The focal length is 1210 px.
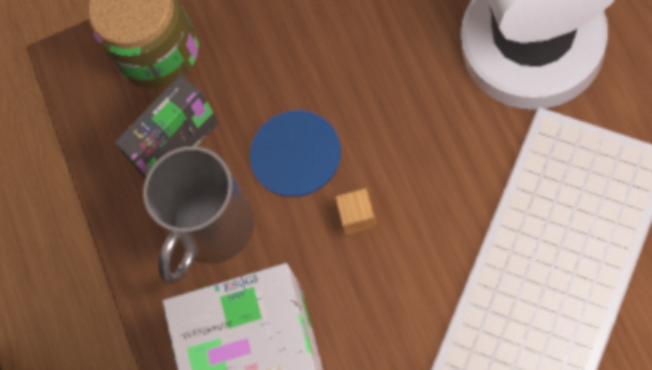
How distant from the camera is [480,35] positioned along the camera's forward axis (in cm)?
111.4

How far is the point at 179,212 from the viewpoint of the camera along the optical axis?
113.1cm

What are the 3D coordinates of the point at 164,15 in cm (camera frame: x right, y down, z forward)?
(-14.6, -15.4, 109.9)

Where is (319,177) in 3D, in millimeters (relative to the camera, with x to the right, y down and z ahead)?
(-6, -7, 1122)

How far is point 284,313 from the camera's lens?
3.310 ft

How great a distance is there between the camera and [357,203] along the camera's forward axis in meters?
1.081

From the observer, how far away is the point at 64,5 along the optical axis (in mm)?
2116

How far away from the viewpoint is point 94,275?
193.2 centimetres

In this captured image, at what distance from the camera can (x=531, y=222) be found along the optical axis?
1064 millimetres

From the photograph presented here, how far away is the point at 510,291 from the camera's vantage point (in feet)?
3.429

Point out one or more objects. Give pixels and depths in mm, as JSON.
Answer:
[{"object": "cube", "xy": [356, 211], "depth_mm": 1079}, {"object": "jar", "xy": [142, 27], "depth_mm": 1097}, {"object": "coaster", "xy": [295, 153], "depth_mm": 1134}, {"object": "mug", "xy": [192, 201], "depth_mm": 1133}]

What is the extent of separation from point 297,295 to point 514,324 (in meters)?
0.188
